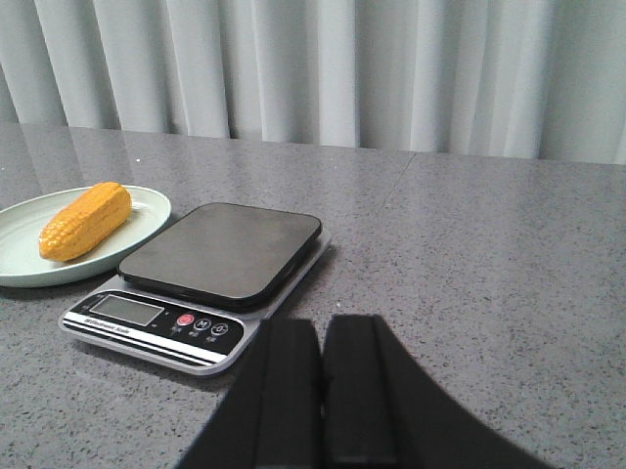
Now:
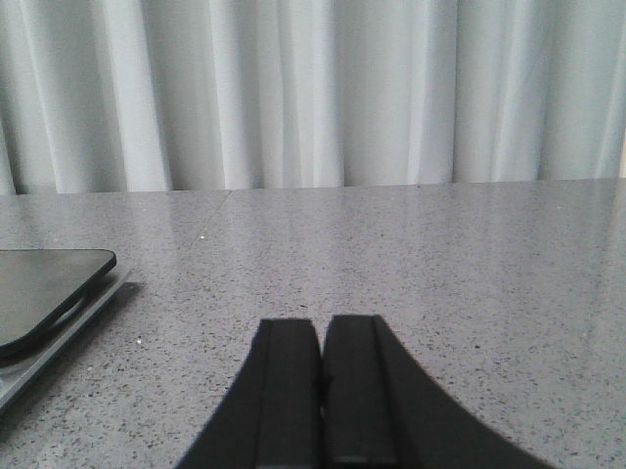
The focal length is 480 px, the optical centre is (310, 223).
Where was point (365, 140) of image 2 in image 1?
[572, 110]
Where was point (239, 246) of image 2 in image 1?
[423, 220]
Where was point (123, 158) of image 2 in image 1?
[320, 113]
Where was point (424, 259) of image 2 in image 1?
[624, 265]
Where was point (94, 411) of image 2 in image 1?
hidden
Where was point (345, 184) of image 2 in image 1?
[540, 155]
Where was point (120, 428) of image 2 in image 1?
hidden
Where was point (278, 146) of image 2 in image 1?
[470, 110]
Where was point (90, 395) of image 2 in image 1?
hidden
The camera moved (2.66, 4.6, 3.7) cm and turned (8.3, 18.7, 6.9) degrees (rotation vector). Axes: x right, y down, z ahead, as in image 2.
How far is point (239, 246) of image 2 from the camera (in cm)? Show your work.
Same point in image 1: (423, 220)
Lens distortion: small
Corrected for the turn = (423, 220) rotated by (-8.3, -18.7, -6.9) degrees = (268, 286)
Disparity in y = 286 - 246 = 40 px
Pixels from centre = 286 - 223 = 63 px
Depth = (focal length * move down - pixels from centre * move ahead) / disparity = (480 * 4.6 - 63 * 3.7) / 40 = (2208 - 233.1) / 40 = 1974.9 / 40 = 49.4 cm
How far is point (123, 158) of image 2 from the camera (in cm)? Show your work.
Same point in image 1: (320, 113)
Lens distortion: small
Corrected for the turn = (320, 113) rotated by (-8.3, -18.7, -6.9) degrees = (151, 190)
Disparity in y = 190 - 158 = 32 px
Pixels from centre = 190 - 223 = -33 px
Depth = (focal length * move down - pixels from centre * move ahead) / disparity = (480 * 4.6 - (-33) * 3.7) / 32 = (2208 - (-122.1)) / 32 = 2330.1 / 32 = 72.8 cm
